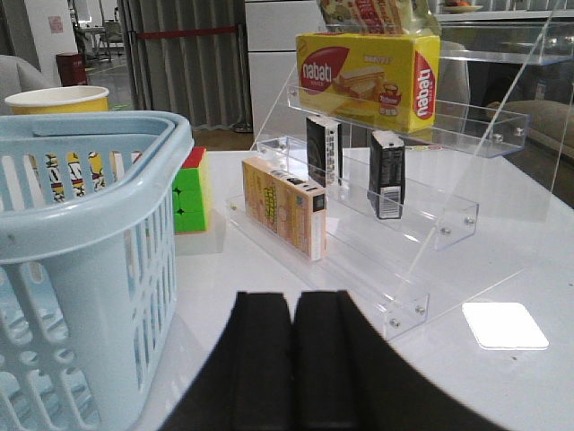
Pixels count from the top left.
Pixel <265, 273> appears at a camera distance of 48.6 cm.
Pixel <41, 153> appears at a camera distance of 39.4 cm.
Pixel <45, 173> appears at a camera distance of 40.0 cm.
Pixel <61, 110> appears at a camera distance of 51.6 cm.
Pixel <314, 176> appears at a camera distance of 52.5 cm.
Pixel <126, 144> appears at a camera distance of 39.2 cm.
